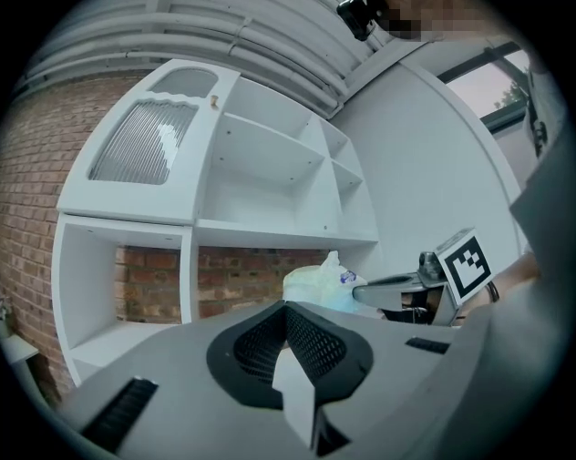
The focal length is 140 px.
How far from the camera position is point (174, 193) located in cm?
18.5

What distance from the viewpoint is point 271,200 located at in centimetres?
59.7

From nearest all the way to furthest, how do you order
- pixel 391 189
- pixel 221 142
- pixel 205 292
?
pixel 221 142 < pixel 205 292 < pixel 391 189

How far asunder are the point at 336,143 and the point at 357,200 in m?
0.39

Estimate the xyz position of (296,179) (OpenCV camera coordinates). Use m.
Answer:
(0.041, -0.236, 0.624)

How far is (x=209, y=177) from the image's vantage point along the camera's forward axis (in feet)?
1.52

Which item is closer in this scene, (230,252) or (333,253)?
(333,253)

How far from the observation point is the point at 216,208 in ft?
1.52

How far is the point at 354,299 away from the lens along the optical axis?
0.19 meters

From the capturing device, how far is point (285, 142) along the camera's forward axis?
16.19 inches

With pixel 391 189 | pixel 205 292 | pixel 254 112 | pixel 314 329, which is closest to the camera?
pixel 314 329

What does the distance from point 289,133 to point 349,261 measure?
774 millimetres

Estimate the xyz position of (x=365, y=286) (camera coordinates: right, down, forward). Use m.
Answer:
(0.117, 0.085, 0.182)

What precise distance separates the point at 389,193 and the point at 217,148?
96.7 centimetres

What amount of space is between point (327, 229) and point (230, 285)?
1.383 ft

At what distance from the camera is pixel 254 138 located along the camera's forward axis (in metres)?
0.39

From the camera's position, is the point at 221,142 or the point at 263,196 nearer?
the point at 221,142

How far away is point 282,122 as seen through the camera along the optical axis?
60.2 cm

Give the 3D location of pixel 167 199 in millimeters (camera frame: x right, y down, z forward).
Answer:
(-195, -51, 177)

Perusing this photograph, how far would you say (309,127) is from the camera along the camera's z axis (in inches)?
23.22

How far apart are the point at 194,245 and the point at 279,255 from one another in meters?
0.41

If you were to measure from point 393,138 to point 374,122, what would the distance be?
253 mm

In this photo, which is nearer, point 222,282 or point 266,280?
point 222,282
